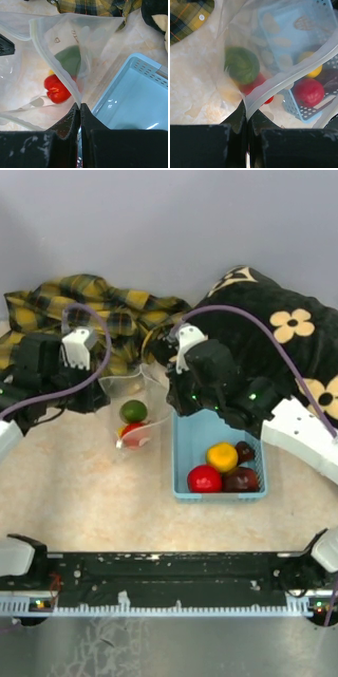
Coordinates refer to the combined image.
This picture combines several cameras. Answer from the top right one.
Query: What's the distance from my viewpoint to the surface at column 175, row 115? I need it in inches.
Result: roughly 12.4in
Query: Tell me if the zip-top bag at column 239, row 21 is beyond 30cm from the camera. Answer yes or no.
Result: yes
